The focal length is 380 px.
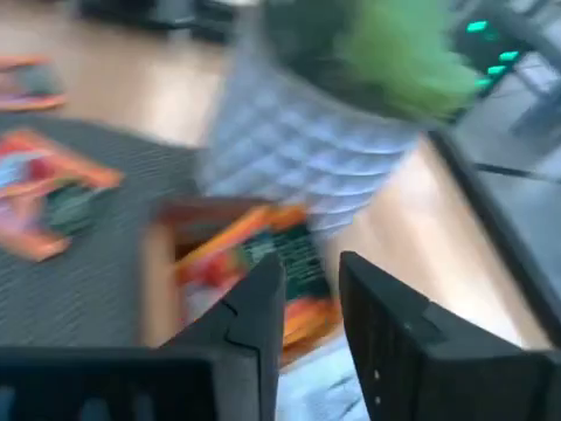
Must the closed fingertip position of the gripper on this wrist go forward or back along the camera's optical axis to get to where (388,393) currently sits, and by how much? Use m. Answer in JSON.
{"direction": "back", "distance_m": 0.035}

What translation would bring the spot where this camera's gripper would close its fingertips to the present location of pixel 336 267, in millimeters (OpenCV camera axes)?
(35, 25, 183)

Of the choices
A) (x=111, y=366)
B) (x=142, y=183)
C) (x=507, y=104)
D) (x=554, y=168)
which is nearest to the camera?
(x=111, y=366)

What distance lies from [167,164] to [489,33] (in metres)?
3.578

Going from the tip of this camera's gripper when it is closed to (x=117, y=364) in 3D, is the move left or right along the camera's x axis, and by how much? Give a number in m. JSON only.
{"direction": "left", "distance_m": 0.022}

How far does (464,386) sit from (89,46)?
38.9 centimetres

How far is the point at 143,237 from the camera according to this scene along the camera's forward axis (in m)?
0.243

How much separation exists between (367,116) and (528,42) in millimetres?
3450

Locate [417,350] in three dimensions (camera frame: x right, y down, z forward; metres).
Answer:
(0.022, 0.023, 0.063)

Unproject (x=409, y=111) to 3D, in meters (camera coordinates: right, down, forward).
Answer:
(0.066, -0.051, 0.197)

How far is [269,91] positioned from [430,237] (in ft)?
0.772

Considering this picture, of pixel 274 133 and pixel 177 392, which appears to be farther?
pixel 274 133

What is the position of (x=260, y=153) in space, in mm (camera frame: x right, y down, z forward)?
(-12, -33, 219)

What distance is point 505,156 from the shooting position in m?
2.590

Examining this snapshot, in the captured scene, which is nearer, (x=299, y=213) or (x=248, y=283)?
(x=248, y=283)

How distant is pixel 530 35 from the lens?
2858 millimetres

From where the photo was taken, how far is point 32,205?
0.221 m

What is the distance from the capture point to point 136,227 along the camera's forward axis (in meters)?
0.245

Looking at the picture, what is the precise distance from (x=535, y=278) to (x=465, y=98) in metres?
0.231

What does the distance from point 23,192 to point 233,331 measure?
0.221 m

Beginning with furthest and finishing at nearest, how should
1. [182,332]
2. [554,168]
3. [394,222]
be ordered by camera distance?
[554,168], [394,222], [182,332]

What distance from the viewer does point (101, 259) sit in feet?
0.733

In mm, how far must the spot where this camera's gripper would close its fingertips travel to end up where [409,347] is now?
47

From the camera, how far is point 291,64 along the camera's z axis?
0.191m

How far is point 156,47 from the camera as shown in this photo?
37.7 centimetres

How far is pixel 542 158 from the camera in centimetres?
278.7
